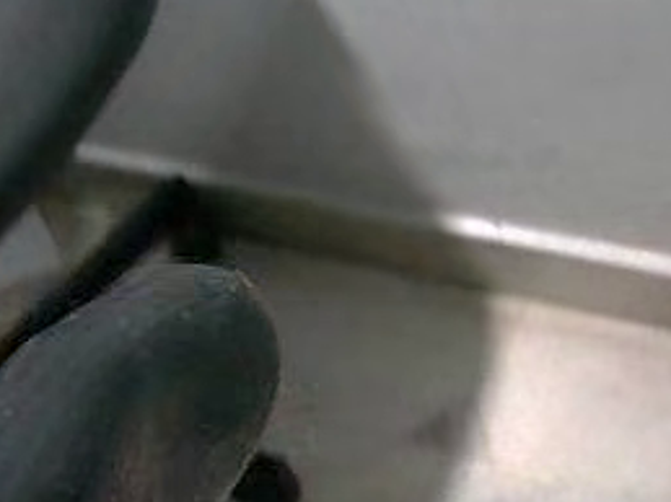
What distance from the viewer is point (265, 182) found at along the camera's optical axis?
1.02 metres

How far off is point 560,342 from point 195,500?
0.85 metres

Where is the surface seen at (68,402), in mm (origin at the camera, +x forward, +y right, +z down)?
(73, -17, 10)

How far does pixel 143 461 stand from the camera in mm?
76

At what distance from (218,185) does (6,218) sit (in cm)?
45.7

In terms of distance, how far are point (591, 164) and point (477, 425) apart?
0.24 meters

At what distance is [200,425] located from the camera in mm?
87

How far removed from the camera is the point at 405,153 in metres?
0.91

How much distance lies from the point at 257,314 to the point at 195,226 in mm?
980

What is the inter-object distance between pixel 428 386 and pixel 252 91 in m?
0.30

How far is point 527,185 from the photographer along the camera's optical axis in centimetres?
87.9

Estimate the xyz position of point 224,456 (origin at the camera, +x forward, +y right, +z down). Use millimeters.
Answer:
(93, -9, 18)

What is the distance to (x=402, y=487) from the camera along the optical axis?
2.875ft

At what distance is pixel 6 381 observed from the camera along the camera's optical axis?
7.8cm

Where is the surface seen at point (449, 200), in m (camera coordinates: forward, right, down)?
(0.933, 0.101, -0.045)

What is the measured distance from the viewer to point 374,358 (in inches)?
37.35

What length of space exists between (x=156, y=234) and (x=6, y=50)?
1.464ft

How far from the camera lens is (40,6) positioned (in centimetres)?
61.4
